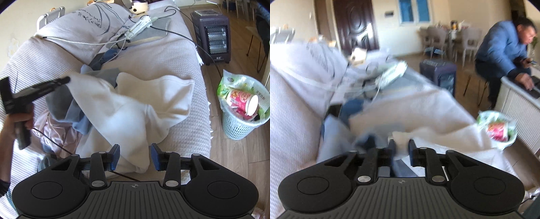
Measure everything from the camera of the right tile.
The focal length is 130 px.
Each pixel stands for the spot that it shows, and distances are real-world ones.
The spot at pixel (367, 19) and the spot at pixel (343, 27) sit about 0.7 metres from each other.
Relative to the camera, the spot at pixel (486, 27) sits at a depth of 1.8 metres.
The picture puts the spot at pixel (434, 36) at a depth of 2.3 metres.
